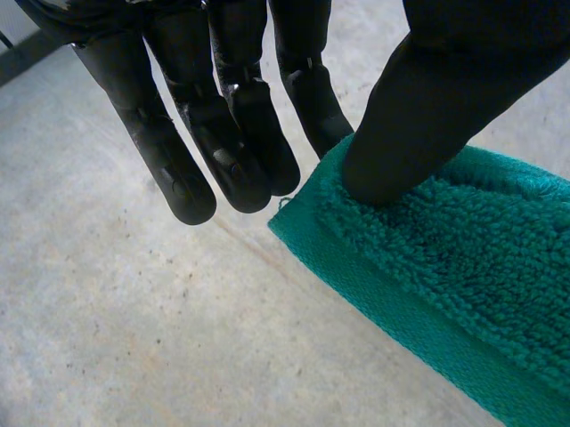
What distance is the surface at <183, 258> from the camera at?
0.776 m.
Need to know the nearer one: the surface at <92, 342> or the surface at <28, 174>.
The surface at <92, 342>.
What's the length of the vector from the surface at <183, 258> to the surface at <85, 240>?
0.257 m.
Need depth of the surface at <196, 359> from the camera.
0.674 m.
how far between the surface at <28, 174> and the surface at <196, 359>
0.713 m.
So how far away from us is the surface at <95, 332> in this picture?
0.722 m.
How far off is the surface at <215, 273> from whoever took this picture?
0.751 m.
